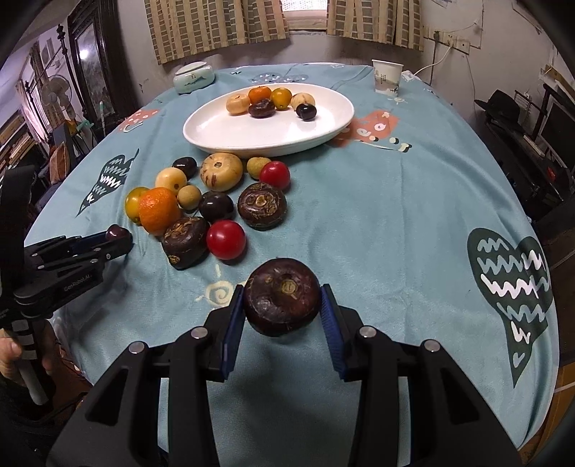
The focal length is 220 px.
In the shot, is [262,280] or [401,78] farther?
[401,78]

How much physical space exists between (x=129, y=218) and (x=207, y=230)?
0.356 feet

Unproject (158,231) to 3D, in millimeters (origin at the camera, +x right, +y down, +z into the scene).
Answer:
(-116, -3, 180)

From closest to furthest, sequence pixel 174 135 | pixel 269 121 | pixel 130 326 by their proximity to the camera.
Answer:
pixel 130 326, pixel 269 121, pixel 174 135

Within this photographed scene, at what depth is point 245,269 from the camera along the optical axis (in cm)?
17.0

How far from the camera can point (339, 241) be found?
176mm

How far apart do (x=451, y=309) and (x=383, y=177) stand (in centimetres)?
14.8

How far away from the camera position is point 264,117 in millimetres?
320

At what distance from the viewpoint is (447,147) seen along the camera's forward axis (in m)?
0.211

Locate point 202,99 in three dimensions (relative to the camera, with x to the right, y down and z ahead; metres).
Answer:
(-0.207, -0.339, 0.450)

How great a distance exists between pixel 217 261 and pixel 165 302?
57 millimetres

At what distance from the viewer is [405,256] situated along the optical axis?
0.159 meters

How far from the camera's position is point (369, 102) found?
34.5 cm

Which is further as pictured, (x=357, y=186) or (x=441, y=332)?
(x=357, y=186)

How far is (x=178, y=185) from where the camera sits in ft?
0.725

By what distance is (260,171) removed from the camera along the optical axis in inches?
8.73

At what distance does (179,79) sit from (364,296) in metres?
0.735

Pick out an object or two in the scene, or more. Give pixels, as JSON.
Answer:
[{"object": "dark brown water chestnut", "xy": [282, 296]}]
